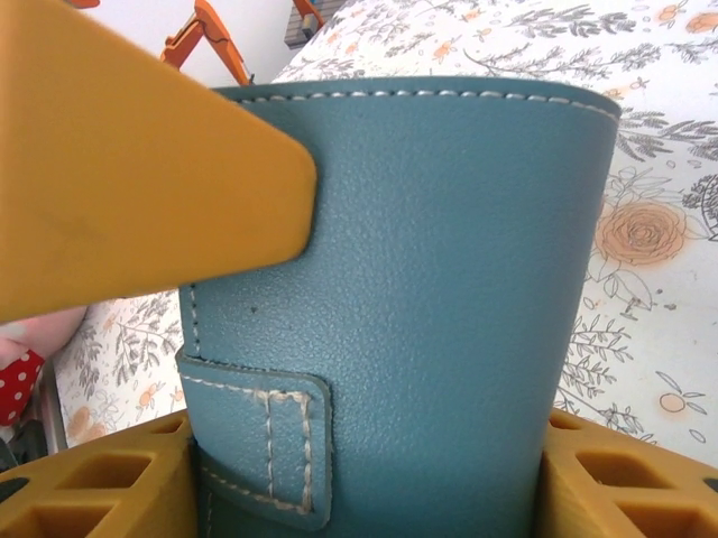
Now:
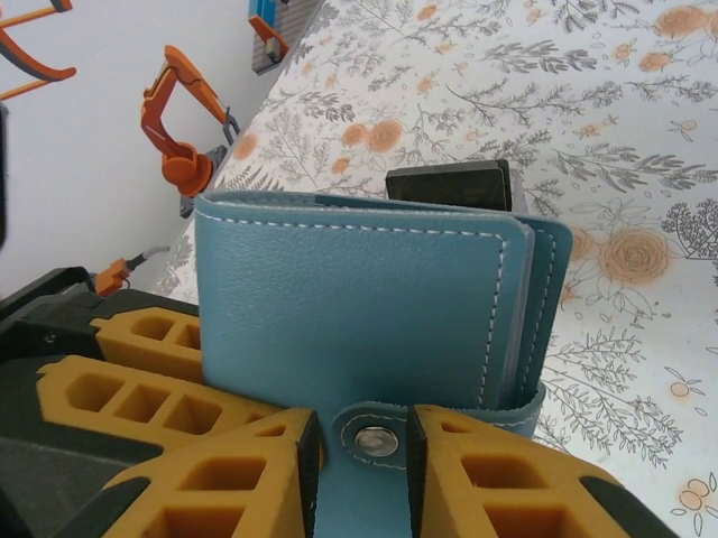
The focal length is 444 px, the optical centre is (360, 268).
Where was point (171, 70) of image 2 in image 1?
[198, 23]
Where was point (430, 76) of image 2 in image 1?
[449, 43]
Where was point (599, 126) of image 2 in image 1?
[625, 89]
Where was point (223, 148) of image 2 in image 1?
hidden
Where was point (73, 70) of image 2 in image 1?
[98, 2]
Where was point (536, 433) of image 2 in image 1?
hidden
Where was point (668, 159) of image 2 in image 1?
[703, 126]
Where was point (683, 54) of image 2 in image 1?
out of view
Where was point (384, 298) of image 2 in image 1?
moved
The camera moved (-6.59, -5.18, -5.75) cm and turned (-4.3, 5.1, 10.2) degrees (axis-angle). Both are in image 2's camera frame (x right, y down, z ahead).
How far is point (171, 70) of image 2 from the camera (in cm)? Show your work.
Same point in image 1: (198, 23)
Lens distortion: small
Without the rotation = (198, 23) rotated by (4.3, -5.1, -10.2) degrees = (95, 6)
Disparity in x = 95 − 171 = -76 px
Pixels from centre = 95 − 360 = -265 px
Depth = (focal length × move right − pixels from centre × move ahead) / disparity = (444 × (-6.59) − (-265) × (-5.75)) / (-76) = (-2925.96 − 1523.75) / (-76) = -4449.71 / (-76) = 58.5 cm
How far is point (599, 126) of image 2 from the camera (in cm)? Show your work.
Same point in image 1: (625, 89)
Lens distortion: small
Without the rotation = (625, 89) rotated by (4.3, -5.1, -10.2) degrees = (545, 17)
Disparity in y = 17 − 126 = -109 px
Pixels from centre = 17 − 268 = -251 px
Depth = (focal length × move down − pixels from centre × move ahead) / disparity = (444 × (-5.18) − (-251) × (-5.75)) / (-109) = (-2299.92 − 1443.25) / (-109) = -3743.17 / (-109) = 34.3 cm
